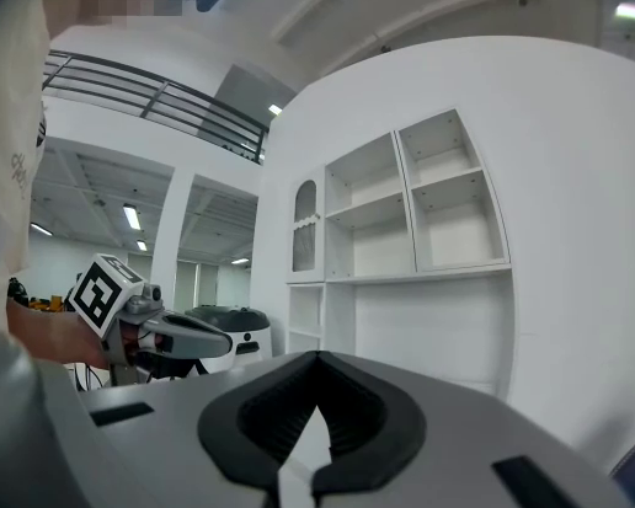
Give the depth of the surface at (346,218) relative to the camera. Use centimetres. The camera sees the surface at (346,218) at a depth of 94cm.
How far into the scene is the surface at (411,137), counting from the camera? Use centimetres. In camera coordinates, the surface at (411,137) has a depth of 72cm.
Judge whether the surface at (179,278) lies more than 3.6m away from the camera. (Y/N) Y
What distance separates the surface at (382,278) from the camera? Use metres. The surface at (382,278) sits 0.67m from the camera.
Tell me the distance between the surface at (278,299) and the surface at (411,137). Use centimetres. The real-world distance between the surface at (278,299) and the surface at (411,137) is approximately 145cm.
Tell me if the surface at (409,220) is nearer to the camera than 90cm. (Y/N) Y
